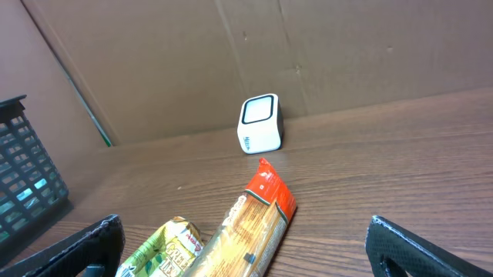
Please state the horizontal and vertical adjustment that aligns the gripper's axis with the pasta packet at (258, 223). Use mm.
right 16 mm and down 148 mm
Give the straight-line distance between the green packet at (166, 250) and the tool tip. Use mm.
~264 mm
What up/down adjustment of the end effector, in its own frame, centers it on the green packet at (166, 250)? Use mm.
down 190 mm
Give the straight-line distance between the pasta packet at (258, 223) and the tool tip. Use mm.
~217 mm
